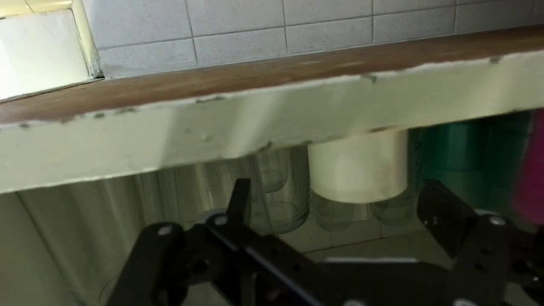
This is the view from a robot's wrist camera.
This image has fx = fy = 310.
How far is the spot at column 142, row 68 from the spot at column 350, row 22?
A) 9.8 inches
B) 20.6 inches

A)

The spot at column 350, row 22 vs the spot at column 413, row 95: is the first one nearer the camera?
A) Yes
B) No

B)

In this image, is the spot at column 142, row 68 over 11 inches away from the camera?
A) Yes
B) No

A)

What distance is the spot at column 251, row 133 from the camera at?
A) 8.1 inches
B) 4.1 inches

B)

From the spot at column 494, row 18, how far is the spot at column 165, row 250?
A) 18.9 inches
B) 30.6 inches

A)

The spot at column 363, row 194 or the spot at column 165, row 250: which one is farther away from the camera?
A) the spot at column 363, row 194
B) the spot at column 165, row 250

A)

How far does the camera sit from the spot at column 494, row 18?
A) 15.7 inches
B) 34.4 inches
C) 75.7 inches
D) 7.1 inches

A)

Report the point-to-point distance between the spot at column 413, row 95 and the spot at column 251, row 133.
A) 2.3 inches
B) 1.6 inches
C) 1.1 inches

A)

